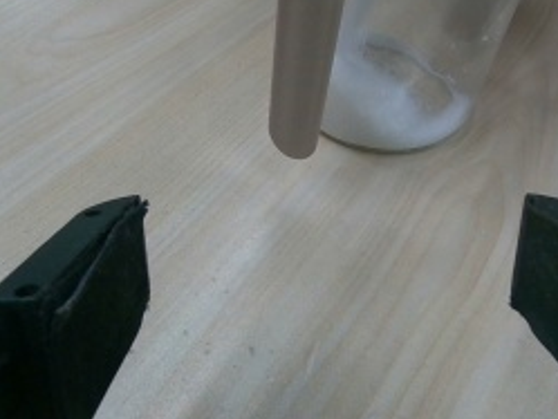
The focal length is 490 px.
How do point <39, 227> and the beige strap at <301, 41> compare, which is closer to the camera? beige strap at <301, 41>
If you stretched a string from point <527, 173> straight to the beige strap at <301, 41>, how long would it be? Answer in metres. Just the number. 0.114
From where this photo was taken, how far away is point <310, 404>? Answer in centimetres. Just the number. 13.2
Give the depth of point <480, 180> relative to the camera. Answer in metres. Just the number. 0.182
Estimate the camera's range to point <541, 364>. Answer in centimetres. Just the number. 14.1
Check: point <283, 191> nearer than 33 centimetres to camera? Yep
